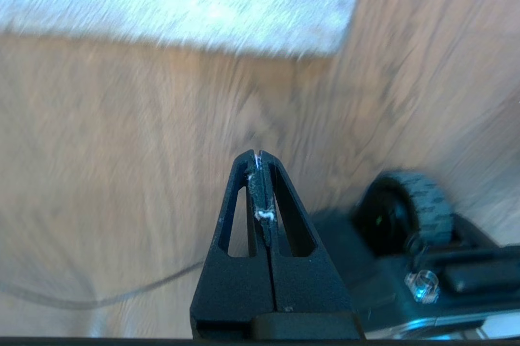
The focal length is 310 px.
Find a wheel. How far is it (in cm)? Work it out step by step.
Pixel: (403, 214)
Edge pixels: (354, 214), (451, 210)
Span in the image = √((451 − 354)² + (214 − 210)²) = 97 px
Actual span ≈ 15.4 cm
Depth = focal length × actual span ÷ span in the image = 310 × 15.4 ÷ 97 = 49.2 cm
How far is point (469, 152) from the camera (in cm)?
52.0
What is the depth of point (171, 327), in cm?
85.0
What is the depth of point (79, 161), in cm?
43.1
